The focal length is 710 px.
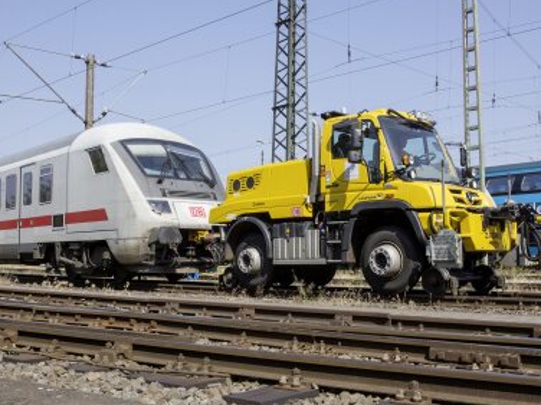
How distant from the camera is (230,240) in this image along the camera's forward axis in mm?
13155

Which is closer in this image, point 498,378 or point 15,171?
point 498,378

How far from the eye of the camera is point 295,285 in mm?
12958

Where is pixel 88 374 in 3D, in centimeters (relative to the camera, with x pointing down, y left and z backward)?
(134, 142, -552)

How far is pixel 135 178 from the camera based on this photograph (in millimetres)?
13352

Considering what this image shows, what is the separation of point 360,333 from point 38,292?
766 cm

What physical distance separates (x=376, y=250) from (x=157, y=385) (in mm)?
6222

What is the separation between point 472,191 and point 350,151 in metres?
2.03

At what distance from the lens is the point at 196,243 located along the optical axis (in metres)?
13.9

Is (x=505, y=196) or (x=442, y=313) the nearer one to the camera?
(x=442, y=313)

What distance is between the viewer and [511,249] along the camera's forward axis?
10837mm

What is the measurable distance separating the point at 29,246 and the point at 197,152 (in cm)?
438

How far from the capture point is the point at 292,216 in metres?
11.9

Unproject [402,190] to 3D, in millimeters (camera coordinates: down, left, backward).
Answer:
(-177, -1941, -10447)

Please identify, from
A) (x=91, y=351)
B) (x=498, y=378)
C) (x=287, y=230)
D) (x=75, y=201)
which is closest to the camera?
(x=498, y=378)

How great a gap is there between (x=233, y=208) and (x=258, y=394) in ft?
27.6

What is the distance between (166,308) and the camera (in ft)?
32.1

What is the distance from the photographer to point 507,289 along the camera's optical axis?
45.3ft

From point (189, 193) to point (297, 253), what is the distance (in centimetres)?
332

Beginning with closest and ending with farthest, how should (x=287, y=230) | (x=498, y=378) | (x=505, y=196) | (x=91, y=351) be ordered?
(x=498, y=378) < (x=91, y=351) < (x=287, y=230) < (x=505, y=196)

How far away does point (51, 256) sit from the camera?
51.3 feet

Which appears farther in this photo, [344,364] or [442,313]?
[442,313]

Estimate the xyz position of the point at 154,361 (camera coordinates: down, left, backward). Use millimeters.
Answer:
(1322, 961, -5880)
